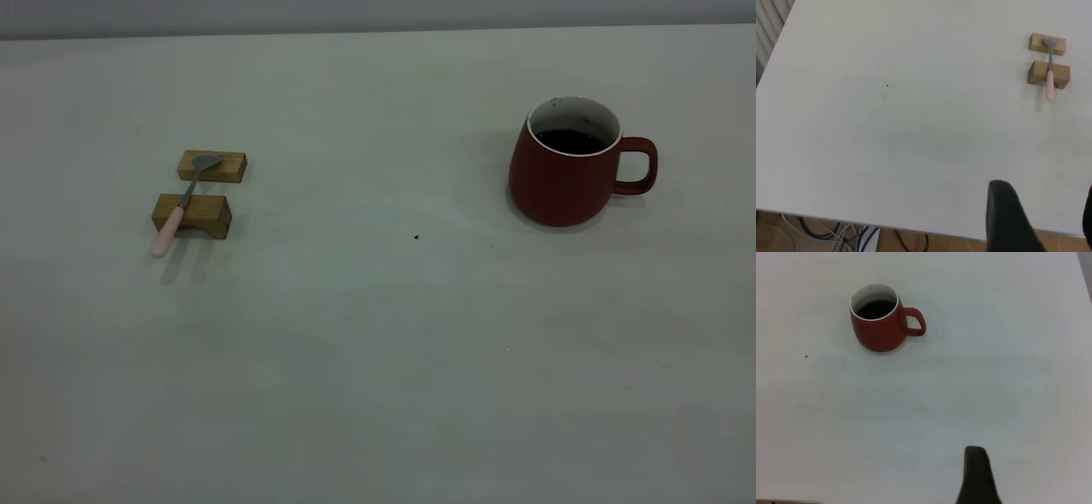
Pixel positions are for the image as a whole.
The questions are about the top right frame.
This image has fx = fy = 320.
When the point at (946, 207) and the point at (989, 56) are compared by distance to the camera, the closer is the point at (946, 207).
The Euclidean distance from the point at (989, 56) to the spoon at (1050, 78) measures 5 inches.
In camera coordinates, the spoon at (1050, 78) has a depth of 21 inches.
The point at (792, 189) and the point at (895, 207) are 6 inches apart.
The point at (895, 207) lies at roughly 18 inches from the camera.
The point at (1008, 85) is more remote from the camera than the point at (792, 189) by 4 inches.
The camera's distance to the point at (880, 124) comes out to 20 inches.
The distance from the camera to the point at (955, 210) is 18 inches.
